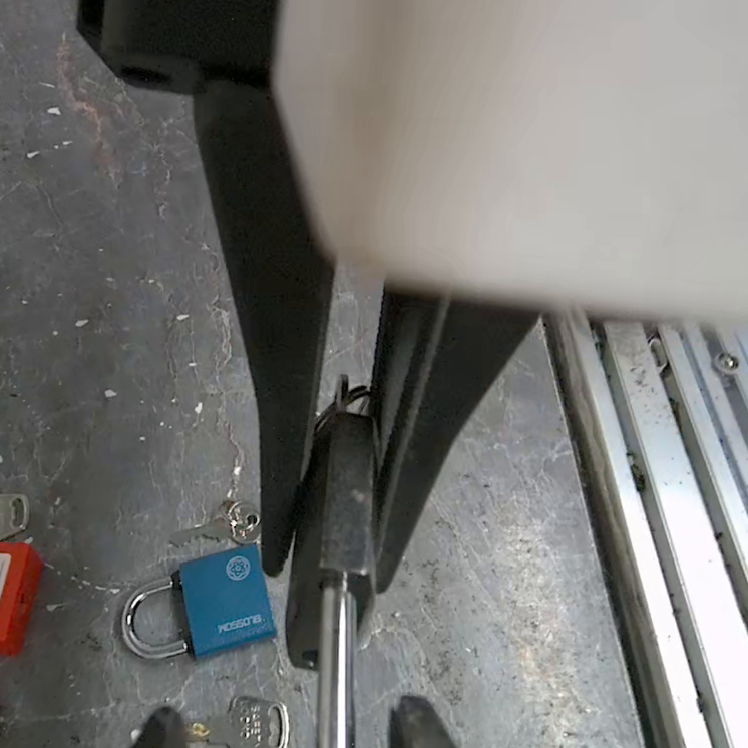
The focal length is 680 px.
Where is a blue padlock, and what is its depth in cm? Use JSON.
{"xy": [226, 601], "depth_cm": 27.8}
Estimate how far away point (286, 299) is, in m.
0.096
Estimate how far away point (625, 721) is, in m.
0.266
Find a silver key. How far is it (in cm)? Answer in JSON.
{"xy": [253, 730], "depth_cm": 26.2}
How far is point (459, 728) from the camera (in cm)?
26.5
